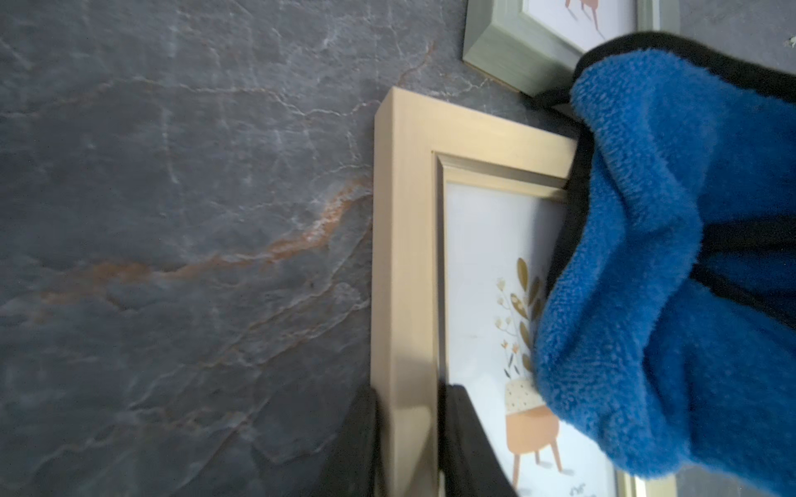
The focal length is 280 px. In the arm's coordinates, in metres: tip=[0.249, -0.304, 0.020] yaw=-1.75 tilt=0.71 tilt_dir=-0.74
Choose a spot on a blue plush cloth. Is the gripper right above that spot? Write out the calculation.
Blue plush cloth: at (667, 368)
Spot straight below the gripper: (400, 402)
Error right in the picture ~ 0.085 m
Error up in the picture ~ 0.009 m
Picture right, in the arm's axes = (cos(yaw), sin(yaw)) = (cos(-1.75), sin(-1.75)) = (-0.178, -0.984)
Picture up, in the arm's axes = (-sin(yaw), cos(yaw)) = (0.984, -0.178)
Move = error right * picture right + error up * picture up = 0.085 * (-0.178, -0.984) + 0.009 * (0.984, -0.178) = (-0.006, -0.085) m
Goal = tip + move = (0.249, -0.304) + (-0.006, -0.085) = (0.243, -0.389) m
Distance to move = sqrt((-0.006)**2 + (-0.085)**2) = 0.085 m
Lined up (within 0.02 m)? 0.085 >= 0.02, so no
